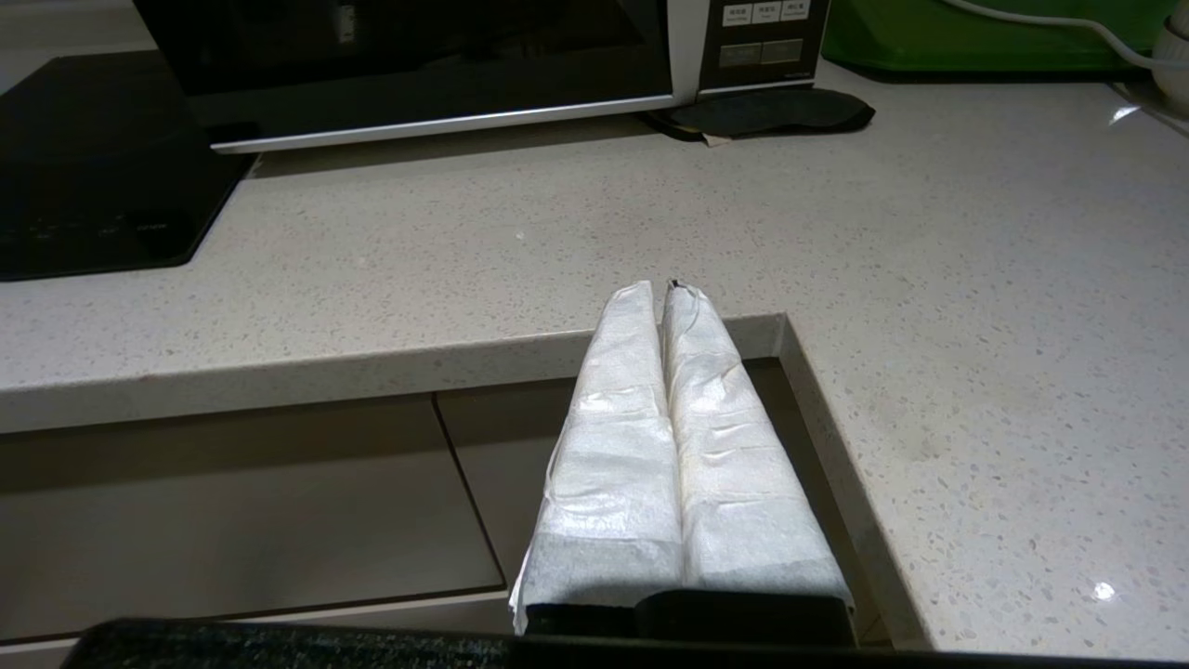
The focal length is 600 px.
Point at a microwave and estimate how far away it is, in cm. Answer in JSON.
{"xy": [417, 66], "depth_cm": 41.5}
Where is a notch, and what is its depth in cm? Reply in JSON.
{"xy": [790, 335], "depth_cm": 31.9}
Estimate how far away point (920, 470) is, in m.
0.263
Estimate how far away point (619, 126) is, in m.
0.488
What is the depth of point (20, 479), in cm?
37.1
